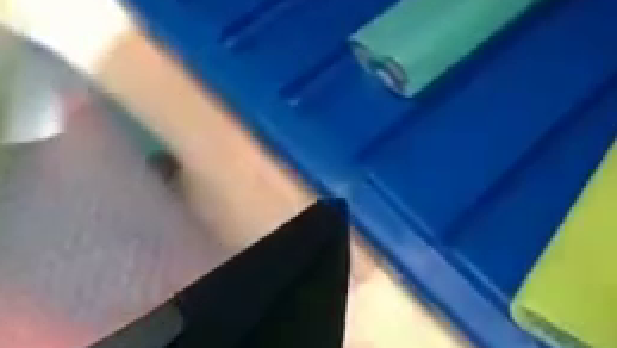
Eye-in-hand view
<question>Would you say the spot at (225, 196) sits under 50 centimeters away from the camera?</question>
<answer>Yes.</answer>
